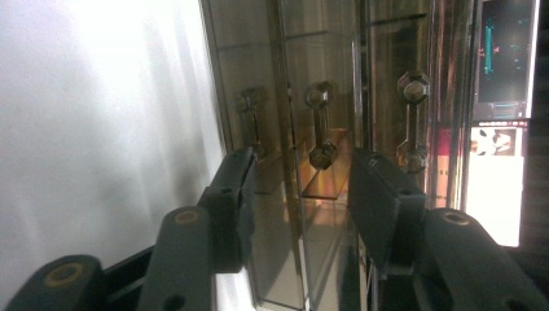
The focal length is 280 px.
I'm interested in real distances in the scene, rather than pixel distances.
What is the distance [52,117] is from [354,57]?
0.087 m

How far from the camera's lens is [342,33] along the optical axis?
0.088 meters

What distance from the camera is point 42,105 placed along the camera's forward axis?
0.070 m

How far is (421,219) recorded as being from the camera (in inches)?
2.74

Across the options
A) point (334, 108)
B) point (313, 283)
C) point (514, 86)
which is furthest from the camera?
point (514, 86)

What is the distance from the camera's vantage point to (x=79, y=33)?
0.077m

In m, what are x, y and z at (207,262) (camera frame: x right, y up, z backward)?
(-0.013, -0.021, -0.055)

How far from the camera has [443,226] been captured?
0.064m

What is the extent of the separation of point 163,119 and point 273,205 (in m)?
0.061

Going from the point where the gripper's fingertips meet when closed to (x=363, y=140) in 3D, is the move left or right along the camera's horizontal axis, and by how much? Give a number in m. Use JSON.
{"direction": "right", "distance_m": 0.022}

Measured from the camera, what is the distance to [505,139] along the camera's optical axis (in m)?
1.527

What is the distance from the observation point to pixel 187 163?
116mm

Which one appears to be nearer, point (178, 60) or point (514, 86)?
point (178, 60)

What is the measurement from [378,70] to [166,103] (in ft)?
0.248

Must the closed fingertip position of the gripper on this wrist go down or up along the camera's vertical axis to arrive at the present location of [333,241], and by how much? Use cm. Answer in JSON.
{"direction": "down", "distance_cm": 2.9}

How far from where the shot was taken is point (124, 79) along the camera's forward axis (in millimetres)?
90

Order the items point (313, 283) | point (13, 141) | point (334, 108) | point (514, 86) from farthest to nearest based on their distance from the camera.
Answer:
point (514, 86) → point (313, 283) → point (334, 108) → point (13, 141)

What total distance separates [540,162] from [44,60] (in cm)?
214.7

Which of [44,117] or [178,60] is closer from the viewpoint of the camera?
[44,117]

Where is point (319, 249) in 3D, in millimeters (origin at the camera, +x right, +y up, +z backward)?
(21, -43, -129)

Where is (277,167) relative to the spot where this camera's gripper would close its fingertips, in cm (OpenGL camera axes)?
(-0.7, 0.3, -0.7)

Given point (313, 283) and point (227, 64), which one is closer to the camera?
point (227, 64)

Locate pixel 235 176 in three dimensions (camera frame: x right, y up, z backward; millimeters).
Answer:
(-11, -6, -81)

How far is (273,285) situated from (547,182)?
6.908ft

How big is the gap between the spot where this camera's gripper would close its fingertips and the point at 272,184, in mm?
17

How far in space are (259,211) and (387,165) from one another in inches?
2.85

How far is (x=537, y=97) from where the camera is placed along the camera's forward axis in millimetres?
1461
